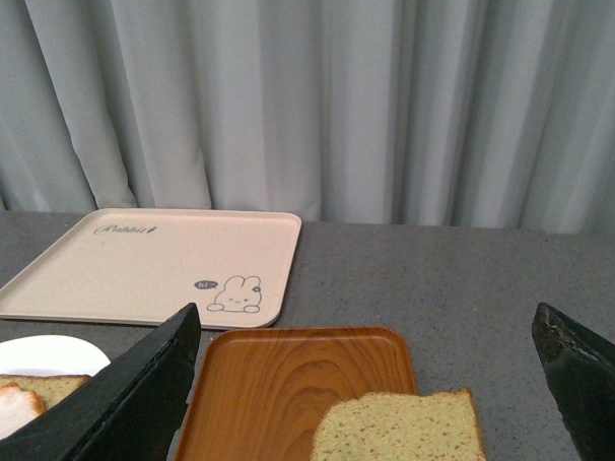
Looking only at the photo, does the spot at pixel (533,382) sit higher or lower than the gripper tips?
lower

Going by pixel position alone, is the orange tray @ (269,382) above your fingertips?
no

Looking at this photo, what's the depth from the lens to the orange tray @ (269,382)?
around 41.3 cm

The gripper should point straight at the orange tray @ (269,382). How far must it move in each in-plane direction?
left: 6.6 cm, down: 27.9 cm

